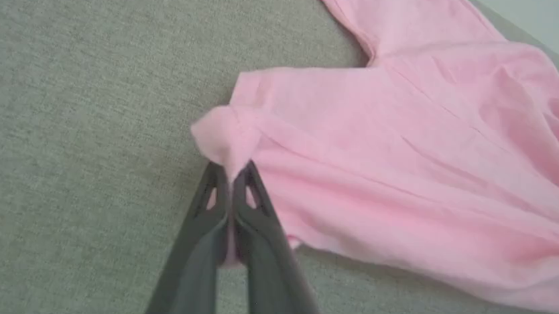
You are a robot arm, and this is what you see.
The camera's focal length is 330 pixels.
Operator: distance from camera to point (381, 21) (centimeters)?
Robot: 25.5 cm.
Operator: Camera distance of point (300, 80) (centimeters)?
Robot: 18.9 cm.
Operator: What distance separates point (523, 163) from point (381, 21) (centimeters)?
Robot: 14.6 cm.
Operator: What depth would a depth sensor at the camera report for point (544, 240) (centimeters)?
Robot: 21.9 cm.
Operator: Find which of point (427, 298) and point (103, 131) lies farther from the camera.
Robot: Point (427, 298).
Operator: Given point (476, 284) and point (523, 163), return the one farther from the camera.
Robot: Point (523, 163).
